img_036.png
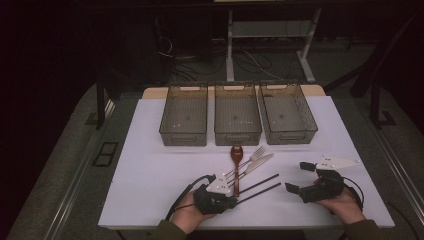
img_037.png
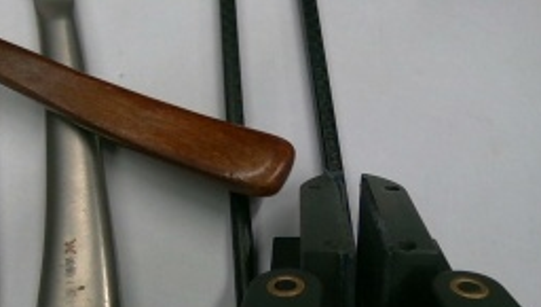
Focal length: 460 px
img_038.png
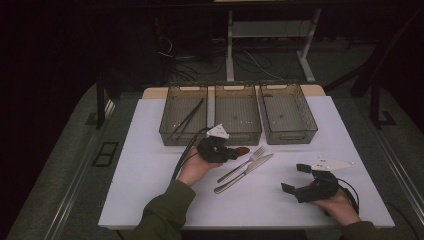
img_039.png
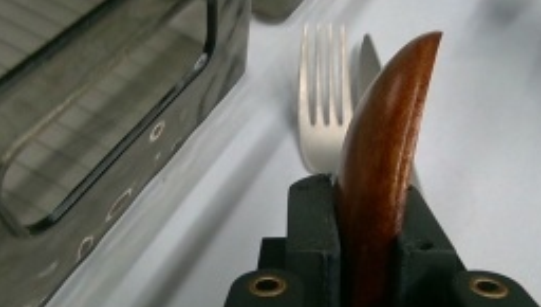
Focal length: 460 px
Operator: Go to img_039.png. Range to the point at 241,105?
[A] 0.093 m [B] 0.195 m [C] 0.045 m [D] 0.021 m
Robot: B
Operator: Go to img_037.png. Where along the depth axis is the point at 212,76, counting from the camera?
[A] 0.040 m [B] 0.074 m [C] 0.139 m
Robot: C
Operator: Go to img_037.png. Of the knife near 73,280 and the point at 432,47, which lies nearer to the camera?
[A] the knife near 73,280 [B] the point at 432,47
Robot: A
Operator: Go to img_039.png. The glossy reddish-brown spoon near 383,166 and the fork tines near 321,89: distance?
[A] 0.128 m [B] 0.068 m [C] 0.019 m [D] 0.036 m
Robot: A
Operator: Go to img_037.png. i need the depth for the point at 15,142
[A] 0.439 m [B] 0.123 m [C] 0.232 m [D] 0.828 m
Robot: B
